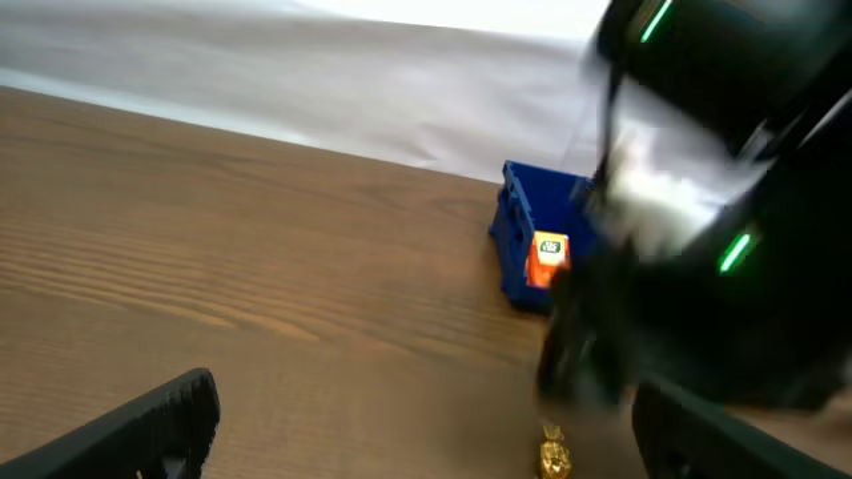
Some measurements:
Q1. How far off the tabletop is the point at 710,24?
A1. Its height is 24.7 cm.

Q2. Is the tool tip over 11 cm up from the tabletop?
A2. Yes.

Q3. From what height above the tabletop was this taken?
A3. The camera is at 24.5 cm.

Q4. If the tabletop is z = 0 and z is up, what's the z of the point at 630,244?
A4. It's 16.4 cm up.

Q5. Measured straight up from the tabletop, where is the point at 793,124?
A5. It's 22.7 cm up.

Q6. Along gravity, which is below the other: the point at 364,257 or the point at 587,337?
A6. It's the point at 364,257.

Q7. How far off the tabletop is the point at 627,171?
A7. Its height is 17.9 cm.

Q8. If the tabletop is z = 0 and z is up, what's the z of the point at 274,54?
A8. It's 11.6 cm up.

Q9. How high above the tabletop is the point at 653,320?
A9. It's 15.0 cm up.

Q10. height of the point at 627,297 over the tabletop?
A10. Its height is 15.4 cm.

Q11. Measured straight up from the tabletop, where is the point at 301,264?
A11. It's 0.0 cm up.

